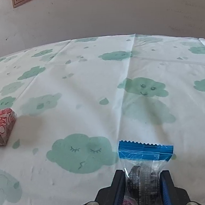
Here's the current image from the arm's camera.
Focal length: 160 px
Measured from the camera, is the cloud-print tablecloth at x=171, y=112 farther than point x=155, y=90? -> No.
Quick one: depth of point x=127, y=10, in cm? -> ~91.4 cm.
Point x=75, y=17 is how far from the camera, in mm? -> ~1017 mm.
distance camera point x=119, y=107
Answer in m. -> ~0.190 m.
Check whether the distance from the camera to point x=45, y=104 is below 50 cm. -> Yes.
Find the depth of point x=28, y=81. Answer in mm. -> ~296 mm.
